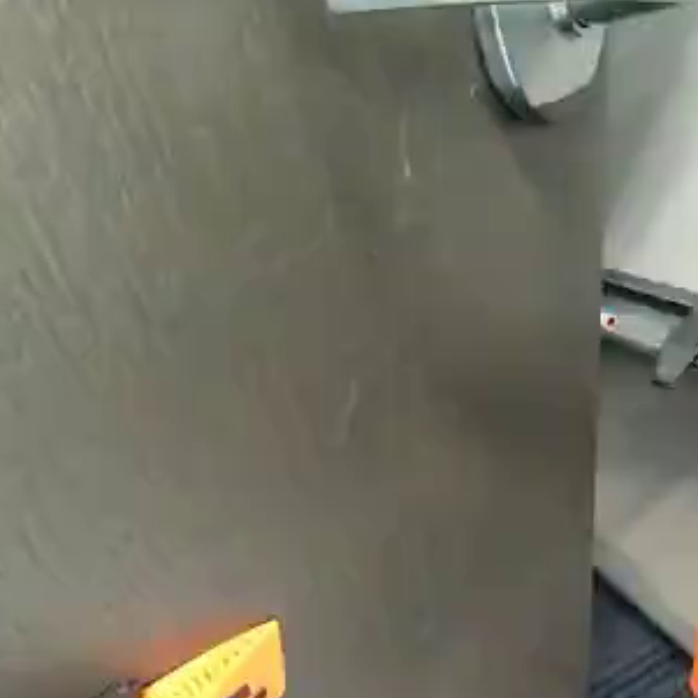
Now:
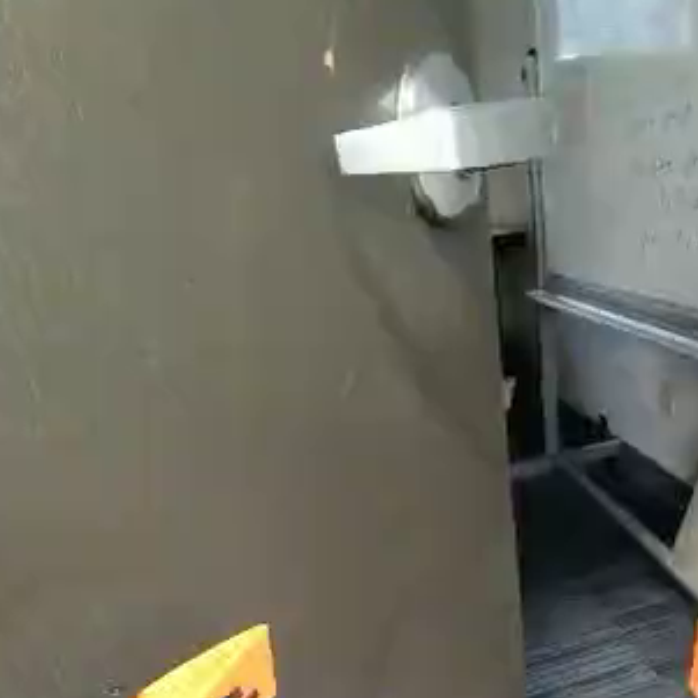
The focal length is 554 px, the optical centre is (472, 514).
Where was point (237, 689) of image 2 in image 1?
on the gripper
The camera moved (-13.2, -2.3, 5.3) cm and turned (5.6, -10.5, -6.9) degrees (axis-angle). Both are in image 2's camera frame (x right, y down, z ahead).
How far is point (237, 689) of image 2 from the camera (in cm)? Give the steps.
In image 1: it moves with the camera, so can't triangulate
Estimated depth ≈ 16.7 cm
